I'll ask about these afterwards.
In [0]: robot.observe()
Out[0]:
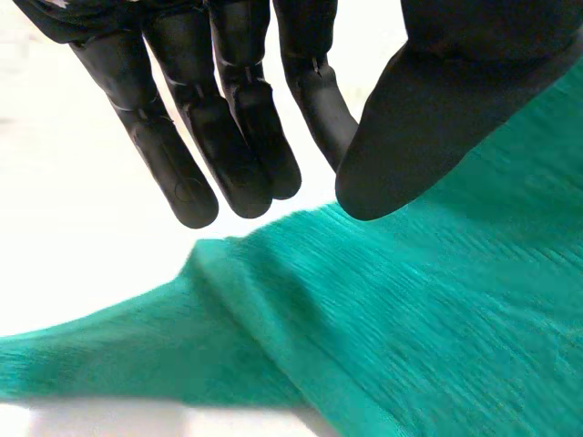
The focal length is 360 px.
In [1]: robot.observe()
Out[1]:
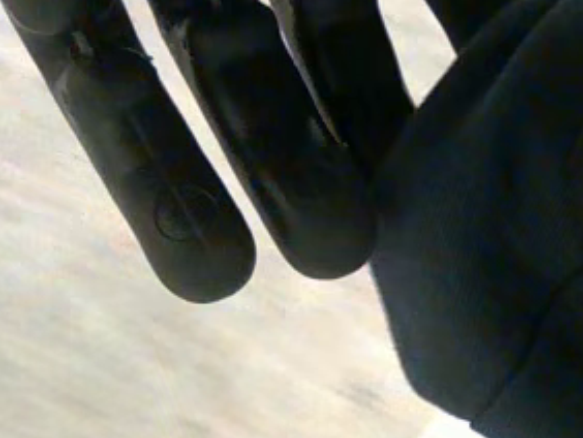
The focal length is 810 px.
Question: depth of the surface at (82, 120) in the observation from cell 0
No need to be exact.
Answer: Approximately 539 mm.

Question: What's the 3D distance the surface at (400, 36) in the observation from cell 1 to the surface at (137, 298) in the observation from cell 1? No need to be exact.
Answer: Approximately 365 mm.

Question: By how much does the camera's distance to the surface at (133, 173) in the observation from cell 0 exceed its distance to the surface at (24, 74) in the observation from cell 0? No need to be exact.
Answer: Approximately 98 mm.

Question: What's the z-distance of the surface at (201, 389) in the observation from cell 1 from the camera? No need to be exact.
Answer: Approximately 602 mm.

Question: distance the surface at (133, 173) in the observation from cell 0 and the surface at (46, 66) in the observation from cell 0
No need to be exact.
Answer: Approximately 186 mm.

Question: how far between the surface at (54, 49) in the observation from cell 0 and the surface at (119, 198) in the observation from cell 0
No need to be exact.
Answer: Approximately 231 mm.

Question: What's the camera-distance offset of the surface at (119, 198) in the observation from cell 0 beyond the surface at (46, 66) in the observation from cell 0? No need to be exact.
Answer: Approximately 92 mm.

